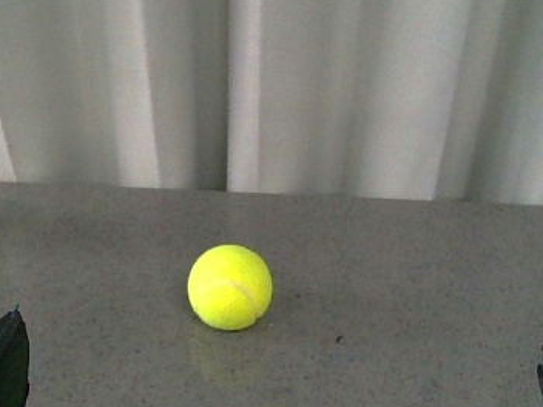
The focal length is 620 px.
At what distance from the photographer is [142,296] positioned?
53.2cm

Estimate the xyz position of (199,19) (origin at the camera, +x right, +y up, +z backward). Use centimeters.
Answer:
(-7.3, 18.7, -61.7)

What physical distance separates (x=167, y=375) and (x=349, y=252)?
0.760ft

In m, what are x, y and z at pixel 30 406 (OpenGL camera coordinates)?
(-0.170, -0.143, -0.421)

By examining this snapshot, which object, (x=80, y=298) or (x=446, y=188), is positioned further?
(x=446, y=188)

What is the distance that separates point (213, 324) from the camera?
0.486 metres

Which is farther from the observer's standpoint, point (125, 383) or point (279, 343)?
point (279, 343)

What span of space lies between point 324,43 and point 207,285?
0.287 meters

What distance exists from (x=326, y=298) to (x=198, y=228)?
161 millimetres

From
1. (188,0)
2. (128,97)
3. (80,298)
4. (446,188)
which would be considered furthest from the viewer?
(446,188)

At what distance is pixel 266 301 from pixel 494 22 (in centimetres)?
36.6

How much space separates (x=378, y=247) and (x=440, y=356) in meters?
0.151

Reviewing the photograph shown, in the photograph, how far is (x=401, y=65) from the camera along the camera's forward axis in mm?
626

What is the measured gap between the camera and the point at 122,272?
1.834ft

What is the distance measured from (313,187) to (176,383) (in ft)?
1.080

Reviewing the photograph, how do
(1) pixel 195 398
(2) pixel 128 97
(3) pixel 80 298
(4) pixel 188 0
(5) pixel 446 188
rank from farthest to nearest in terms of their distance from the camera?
(5) pixel 446 188 → (2) pixel 128 97 → (4) pixel 188 0 → (3) pixel 80 298 → (1) pixel 195 398

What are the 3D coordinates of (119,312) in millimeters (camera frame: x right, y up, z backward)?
(-129, -92, -512)

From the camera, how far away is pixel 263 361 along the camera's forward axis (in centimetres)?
47.4

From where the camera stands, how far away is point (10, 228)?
2.009 feet

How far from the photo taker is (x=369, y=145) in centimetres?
68.3

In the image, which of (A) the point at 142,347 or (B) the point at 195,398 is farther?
(A) the point at 142,347

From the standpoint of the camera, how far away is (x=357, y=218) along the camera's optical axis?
665 mm

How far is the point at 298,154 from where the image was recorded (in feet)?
2.251
